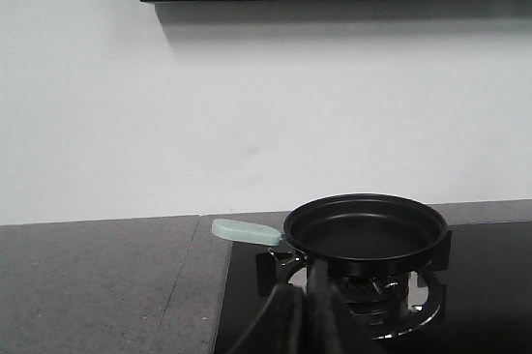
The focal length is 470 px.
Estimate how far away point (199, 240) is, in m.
0.68
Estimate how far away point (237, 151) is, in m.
0.73
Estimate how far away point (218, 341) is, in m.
0.46
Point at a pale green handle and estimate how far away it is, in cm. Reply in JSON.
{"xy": [237, 231], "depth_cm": 41.3}
